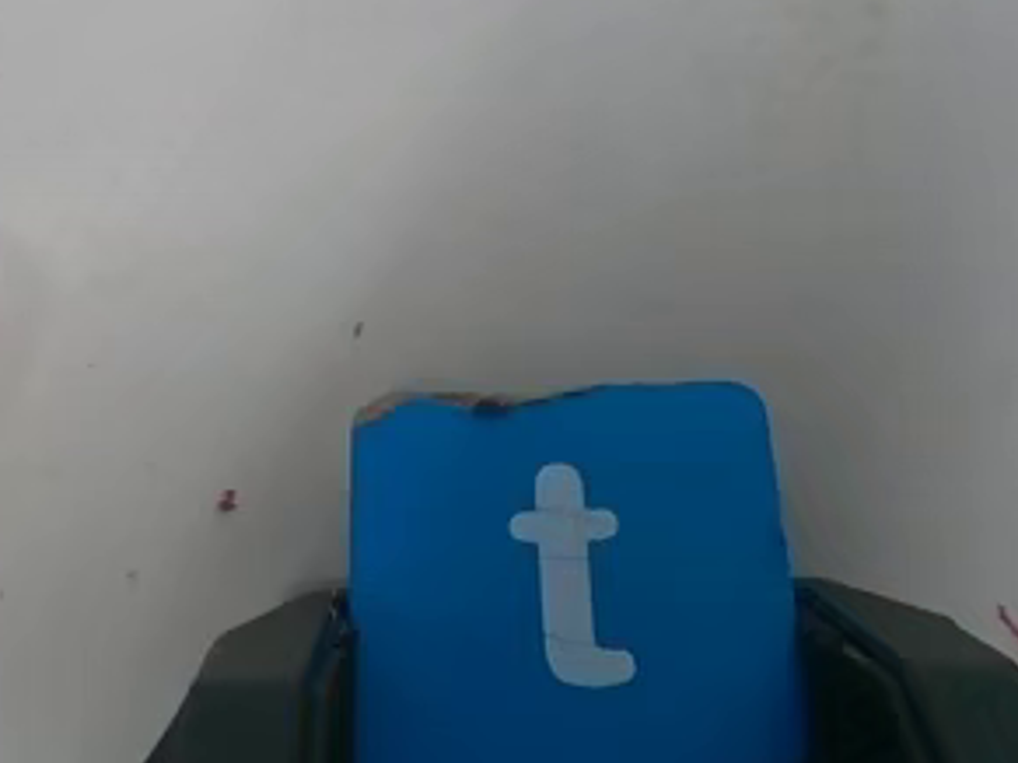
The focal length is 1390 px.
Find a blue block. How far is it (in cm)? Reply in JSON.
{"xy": [571, 579], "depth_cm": 9.2}
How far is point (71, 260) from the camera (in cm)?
11.7
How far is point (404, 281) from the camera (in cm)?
11.5
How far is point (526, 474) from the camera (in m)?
0.097
